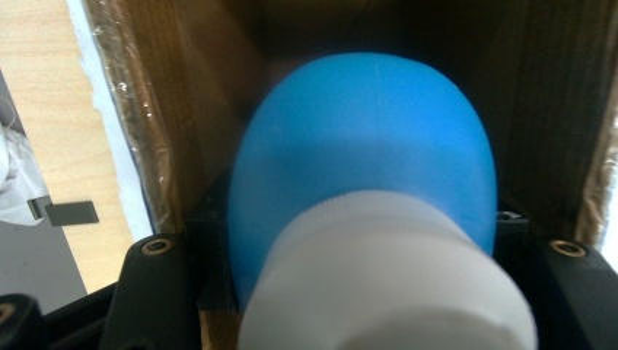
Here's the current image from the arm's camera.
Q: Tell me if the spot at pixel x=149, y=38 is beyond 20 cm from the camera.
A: no
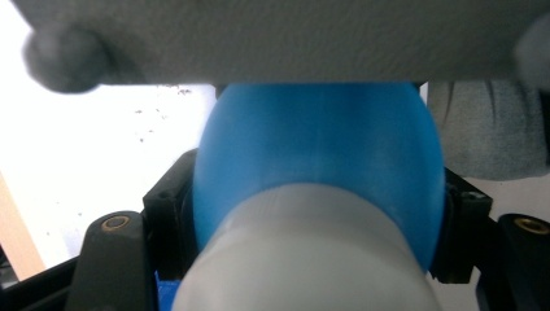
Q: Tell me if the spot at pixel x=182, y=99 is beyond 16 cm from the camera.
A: yes
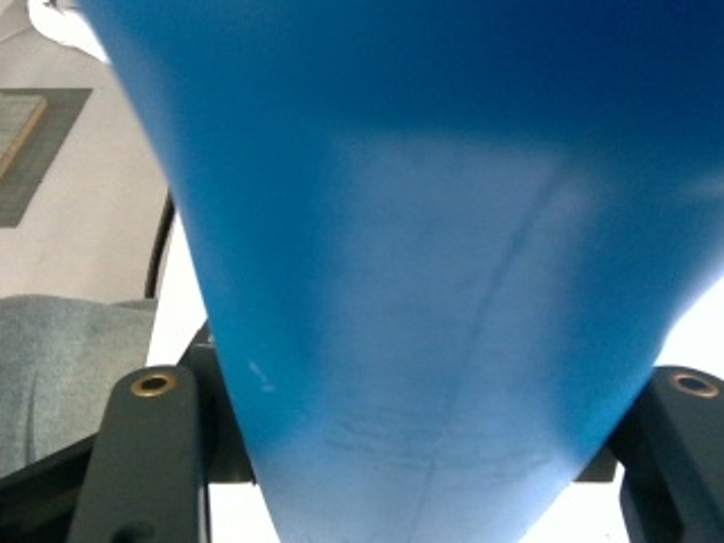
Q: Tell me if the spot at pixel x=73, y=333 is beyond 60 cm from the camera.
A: no
